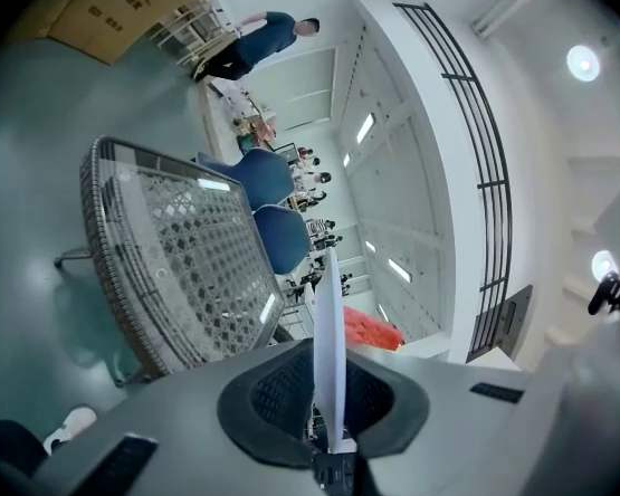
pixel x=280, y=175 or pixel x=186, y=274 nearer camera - pixel x=186, y=274
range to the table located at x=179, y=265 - 12.7 inches
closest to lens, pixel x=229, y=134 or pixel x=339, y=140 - pixel x=229, y=134
